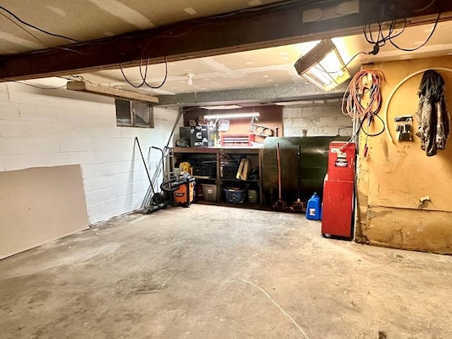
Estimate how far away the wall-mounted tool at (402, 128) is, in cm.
285.0
